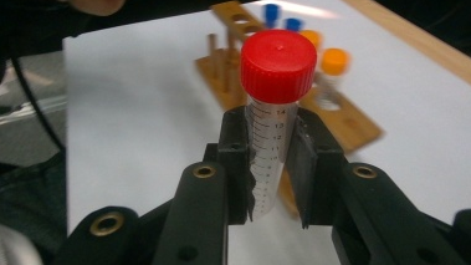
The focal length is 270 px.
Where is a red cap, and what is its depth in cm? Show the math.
Position in the image: (277, 51)
Edges: (241, 66), (313, 66)
Size in pixels = 313 - 241 = 72 px
Actual size ~ 1.6 cm
Distance = focal length * actual size / size in pixels = 270 * 1.6 / 72 = 6.0 cm
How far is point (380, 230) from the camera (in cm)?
5.0
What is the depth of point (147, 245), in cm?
6.1
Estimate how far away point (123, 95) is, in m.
0.346
